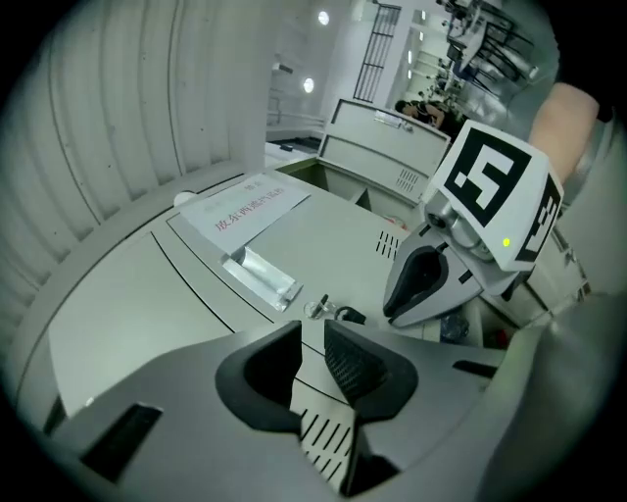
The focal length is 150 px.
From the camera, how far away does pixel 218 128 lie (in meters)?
0.963

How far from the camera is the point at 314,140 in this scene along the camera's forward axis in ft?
15.461

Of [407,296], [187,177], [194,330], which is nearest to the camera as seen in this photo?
[194,330]

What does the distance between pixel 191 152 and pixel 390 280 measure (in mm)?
1547

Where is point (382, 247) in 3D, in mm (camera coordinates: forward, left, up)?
(246, -122, 0)

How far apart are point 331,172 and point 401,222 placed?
1.120ft

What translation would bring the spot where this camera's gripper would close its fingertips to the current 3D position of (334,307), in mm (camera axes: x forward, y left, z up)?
(52, -17, -15)

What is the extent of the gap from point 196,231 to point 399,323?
0.966ft

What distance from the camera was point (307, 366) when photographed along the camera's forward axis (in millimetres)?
118

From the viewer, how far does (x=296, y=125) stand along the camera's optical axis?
435.0 cm

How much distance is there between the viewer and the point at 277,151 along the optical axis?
1999mm

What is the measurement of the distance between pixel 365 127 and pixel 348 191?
0.851ft

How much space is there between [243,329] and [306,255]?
0.394ft

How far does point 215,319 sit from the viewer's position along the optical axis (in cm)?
12.9

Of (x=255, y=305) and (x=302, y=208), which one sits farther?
(x=302, y=208)

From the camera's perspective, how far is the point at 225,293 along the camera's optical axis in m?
0.149

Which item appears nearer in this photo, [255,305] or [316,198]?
[255,305]

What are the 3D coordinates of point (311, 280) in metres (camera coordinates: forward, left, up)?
(0.181, 0.002, -0.041)

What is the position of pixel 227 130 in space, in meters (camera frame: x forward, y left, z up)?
(1.043, 0.776, 1.068)

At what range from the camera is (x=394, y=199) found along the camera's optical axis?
1.694ft

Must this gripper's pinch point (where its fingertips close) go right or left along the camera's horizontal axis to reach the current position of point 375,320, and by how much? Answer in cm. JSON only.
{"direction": "right", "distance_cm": 6.7}

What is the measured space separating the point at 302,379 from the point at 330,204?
295mm

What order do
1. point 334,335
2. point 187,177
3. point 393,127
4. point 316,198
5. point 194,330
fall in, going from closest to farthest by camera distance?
point 334,335, point 194,330, point 316,198, point 393,127, point 187,177

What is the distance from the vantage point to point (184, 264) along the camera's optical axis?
0.517 feet

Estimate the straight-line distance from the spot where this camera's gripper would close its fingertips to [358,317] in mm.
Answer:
63

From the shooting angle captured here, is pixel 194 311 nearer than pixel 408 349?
No

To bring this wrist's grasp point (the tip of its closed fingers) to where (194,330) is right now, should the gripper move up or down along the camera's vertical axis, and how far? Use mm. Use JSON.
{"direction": "down", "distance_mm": 31}
